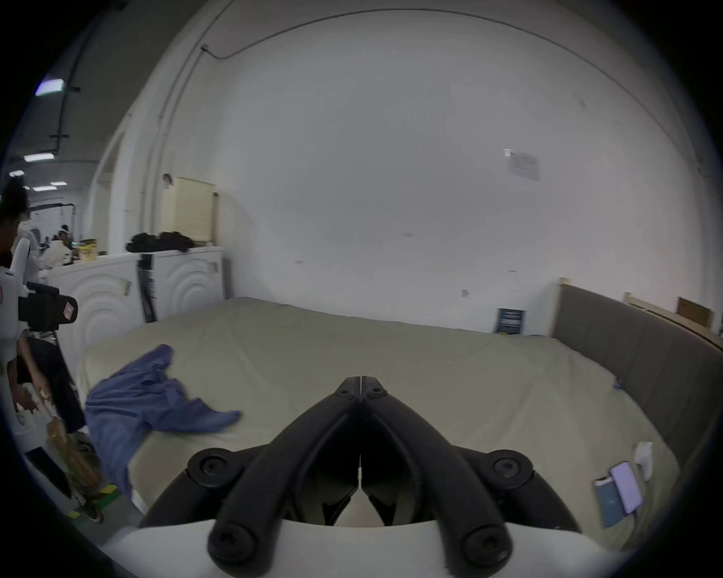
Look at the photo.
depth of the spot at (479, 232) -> That's 100.9 centimeters.
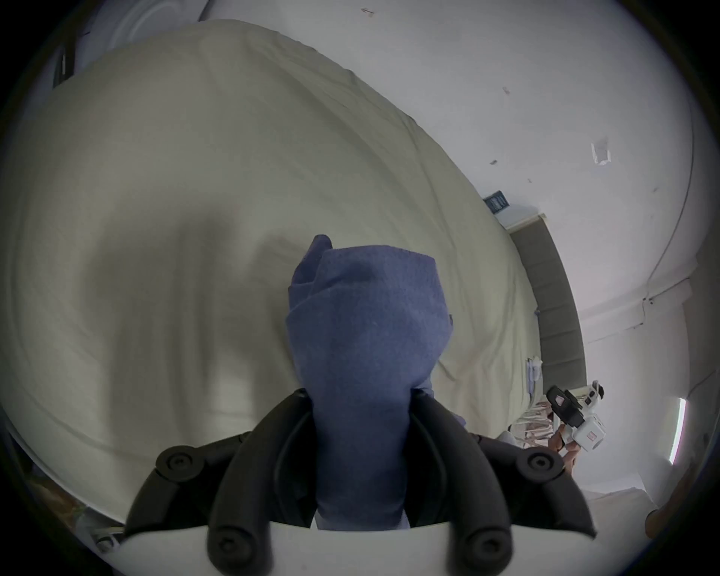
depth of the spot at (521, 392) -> That's 58.2 centimeters.
